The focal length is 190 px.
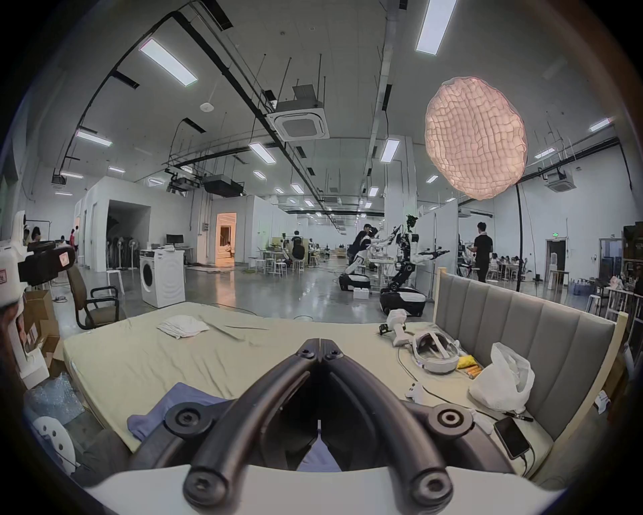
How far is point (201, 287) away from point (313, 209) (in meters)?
5.425

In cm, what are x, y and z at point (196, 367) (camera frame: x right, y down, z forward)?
(-50.0, 43.6, 57.0)

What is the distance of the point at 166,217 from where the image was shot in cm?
574.5

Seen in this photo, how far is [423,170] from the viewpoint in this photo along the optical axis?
669.4cm

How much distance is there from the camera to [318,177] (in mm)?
8176

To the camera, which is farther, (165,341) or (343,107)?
(343,107)

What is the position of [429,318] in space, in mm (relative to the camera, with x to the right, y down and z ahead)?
(1640, 909, 2497)

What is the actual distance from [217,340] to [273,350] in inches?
12.18

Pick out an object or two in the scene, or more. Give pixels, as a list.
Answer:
- dark phone (510, 437)
- white plastic bag (502, 382)
- grey padded headboard (514, 323)
- white headset (434, 350)

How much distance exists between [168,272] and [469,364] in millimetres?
3380

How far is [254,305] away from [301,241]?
4143 mm

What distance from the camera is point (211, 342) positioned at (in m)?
0.789

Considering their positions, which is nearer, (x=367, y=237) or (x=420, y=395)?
(x=420, y=395)

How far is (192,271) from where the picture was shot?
18.363 ft

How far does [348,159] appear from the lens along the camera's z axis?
7387 mm

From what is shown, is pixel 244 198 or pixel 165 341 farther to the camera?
pixel 244 198

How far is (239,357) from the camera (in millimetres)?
706

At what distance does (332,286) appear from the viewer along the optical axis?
15.732 ft
